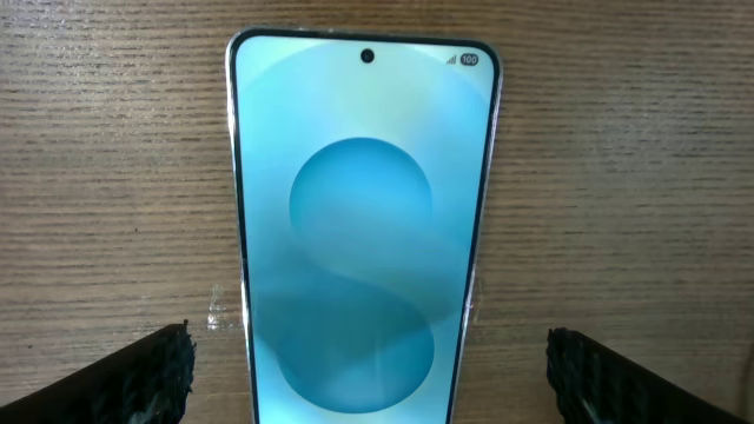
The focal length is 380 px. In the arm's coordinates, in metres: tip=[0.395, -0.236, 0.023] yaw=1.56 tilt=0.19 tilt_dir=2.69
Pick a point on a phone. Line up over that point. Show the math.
Phone: pixel (362, 111)
Going straight down, the gripper lands at: (367, 289)
Error right in the image: about -0.003 m
Error up in the image: about 0.057 m
Image right, in the arm's axes = (cos(yaw), sin(yaw)) = (cos(1.56), sin(1.56)) = (0.011, 1.000)
Image up, in the arm's axes = (-sin(yaw), cos(yaw)) = (-1.000, 0.011)
Move = error right * image right + error up * image up = -0.003 * (0.011, 1.000) + 0.057 * (-1.000, 0.011) = (-0.057, -0.002) m
New position = tip + move = (0.395, -0.236) + (-0.057, -0.002) = (0.338, -0.238) m
Length of the move = sqrt((-0.057)^2 + (-0.002)^2) = 0.057 m
Lined up before the move (within 0.02 m)? 0.057 >= 0.02, so no
